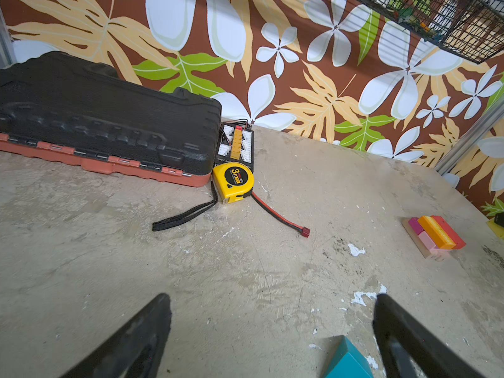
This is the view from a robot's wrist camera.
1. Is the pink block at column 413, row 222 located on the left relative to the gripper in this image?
No
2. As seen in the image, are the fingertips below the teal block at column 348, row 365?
No
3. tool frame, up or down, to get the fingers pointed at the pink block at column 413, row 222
down
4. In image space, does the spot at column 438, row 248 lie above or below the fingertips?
Above
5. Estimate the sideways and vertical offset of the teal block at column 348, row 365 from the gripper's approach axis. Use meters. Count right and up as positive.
[0.069, -0.132]
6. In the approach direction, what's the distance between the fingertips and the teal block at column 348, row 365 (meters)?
0.041
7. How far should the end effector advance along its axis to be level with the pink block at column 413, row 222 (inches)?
10.4
